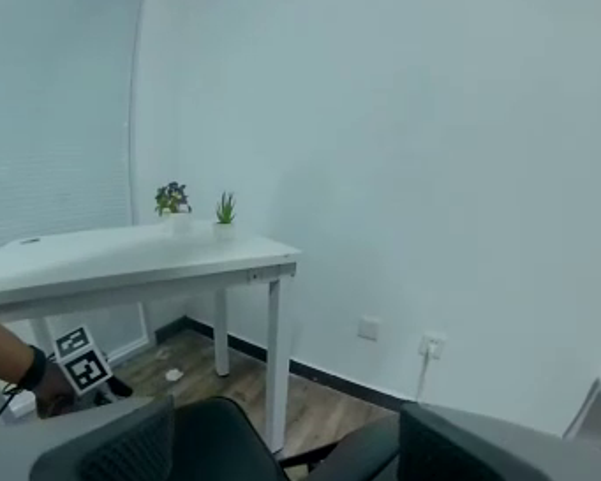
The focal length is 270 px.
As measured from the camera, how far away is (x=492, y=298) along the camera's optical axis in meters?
0.825

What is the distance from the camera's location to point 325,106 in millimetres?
999

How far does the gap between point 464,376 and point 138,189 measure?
1690 millimetres

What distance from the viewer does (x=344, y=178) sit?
1012 mm

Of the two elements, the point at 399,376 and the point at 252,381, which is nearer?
the point at 399,376

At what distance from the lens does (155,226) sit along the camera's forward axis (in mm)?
931

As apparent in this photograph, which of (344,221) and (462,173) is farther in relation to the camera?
(344,221)

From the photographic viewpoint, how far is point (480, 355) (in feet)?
2.804

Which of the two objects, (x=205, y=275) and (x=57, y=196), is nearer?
(x=205, y=275)

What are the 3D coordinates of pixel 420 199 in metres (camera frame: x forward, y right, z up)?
(0.903, 0.420, 0.147)

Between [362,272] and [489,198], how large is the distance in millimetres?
526

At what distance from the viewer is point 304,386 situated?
116.7 cm

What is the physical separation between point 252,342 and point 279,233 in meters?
0.630

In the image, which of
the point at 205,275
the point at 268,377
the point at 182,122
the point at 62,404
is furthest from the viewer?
the point at 182,122

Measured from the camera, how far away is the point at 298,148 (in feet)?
3.524

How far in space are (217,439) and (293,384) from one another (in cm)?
77.5

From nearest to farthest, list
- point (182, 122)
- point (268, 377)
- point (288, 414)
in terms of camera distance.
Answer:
point (268, 377) < point (288, 414) < point (182, 122)

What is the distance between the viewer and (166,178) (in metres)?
1.330

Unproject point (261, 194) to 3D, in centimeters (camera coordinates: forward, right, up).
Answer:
(118.3, -17.2, 20.8)

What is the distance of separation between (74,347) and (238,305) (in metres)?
1.074

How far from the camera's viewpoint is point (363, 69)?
2.997ft

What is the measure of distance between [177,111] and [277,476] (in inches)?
64.15

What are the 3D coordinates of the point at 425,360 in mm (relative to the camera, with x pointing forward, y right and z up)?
(954, 510, -468)
